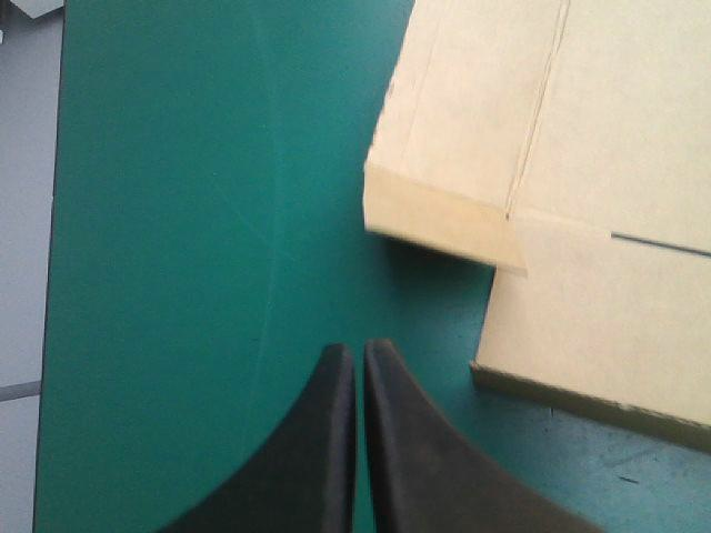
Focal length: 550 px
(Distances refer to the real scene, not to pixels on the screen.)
Input: Calculate the distance from pixel (151, 249) to pixel (40, 293). Tell me briefly.
Output: ~1031 mm
Input: I'd like the distance from the camera to pixel (480, 396). Tell me briefly.
Output: Roughly 322 mm from the viewpoint.
Input: Which one's nearer, pixel (694, 324) or pixel (151, 249)? Answer in a sentence.
Output: The nearer one is pixel (694, 324).
Input: Looking at this photo, would you say pixel (702, 429) is nearer to the camera than pixel (76, 474)? (Y/N)
Output: Y
Input: Now determine: pixel (561, 329) or pixel (40, 293), which is farther from the camera? Tell me briefly.
Output: pixel (40, 293)
